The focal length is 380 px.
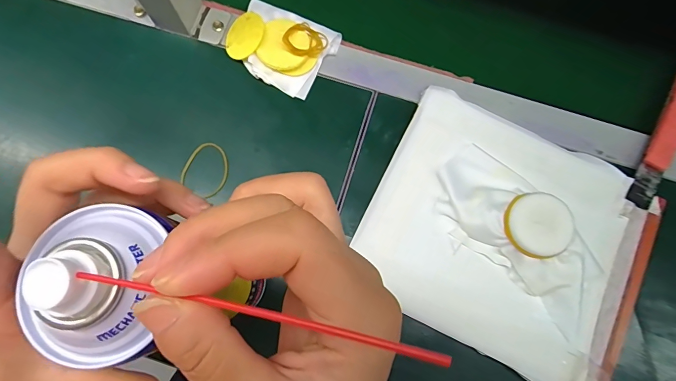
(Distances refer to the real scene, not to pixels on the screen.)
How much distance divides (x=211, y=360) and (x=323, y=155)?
26.7 centimetres

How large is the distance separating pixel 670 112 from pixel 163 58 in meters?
0.500

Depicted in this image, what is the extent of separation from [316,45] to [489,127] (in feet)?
0.620

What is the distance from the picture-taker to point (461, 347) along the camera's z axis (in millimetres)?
332

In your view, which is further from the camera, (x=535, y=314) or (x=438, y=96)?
(x=438, y=96)

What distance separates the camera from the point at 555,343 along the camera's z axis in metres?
0.328

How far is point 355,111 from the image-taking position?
0.384m

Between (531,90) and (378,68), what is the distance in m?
0.211

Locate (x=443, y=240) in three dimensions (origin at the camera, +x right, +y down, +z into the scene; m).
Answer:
(0.095, 0.045, 0.343)

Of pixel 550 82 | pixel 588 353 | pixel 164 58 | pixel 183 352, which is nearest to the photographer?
pixel 183 352

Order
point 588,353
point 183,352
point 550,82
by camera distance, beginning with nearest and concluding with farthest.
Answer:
point 183,352
point 588,353
point 550,82

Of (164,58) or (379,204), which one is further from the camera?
(164,58)

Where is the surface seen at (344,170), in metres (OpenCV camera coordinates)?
(0.006, -0.019, 0.367)

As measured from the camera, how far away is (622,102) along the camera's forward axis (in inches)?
16.04

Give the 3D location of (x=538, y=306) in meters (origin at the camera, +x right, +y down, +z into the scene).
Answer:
(0.176, 0.102, 0.334)

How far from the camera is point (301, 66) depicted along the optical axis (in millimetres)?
387

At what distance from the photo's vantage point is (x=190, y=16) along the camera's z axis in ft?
1.287

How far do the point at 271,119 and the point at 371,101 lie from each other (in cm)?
10.2

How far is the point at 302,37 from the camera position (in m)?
0.382

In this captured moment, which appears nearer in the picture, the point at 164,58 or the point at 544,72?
the point at 164,58

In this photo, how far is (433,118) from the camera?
36.9cm

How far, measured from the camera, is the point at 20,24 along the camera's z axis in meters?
0.409

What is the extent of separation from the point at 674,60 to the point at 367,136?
328 millimetres
